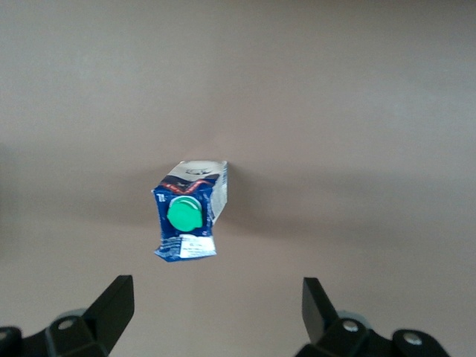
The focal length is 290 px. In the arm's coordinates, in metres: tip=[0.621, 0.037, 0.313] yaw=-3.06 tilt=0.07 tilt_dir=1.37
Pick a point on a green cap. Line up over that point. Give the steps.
Green cap: at (184, 215)
Going straight down, the gripper lands at: (234, 182)
Error right in the picture ≈ -0.045 m
Error up in the picture ≈ 0.005 m, after correcting for the viewing angle (in raw pixels, the point is below the landing spot)
Picture right, in the arm's axes = (cos(yaw), sin(yaw)) = (cos(-3.06), sin(-3.06)) = (-0.997, -0.082)
Picture up, in the arm's axes = (-sin(yaw), cos(yaw)) = (0.082, -0.997)
Move = error right * picture right + error up * picture up = -0.045 * (-0.997, -0.082) + 0.005 * (0.082, -0.997) = (0.045, -0.001) m
Goal = tip + move = (0.621, 0.037) + (0.045, -0.001) = (0.666, 0.036) m
Length of the move = sqrt(0.045^2 + (-0.001)^2) = 0.045 m
Lined up to begin with (within 0.02 m)? 0.045 >= 0.02, so no
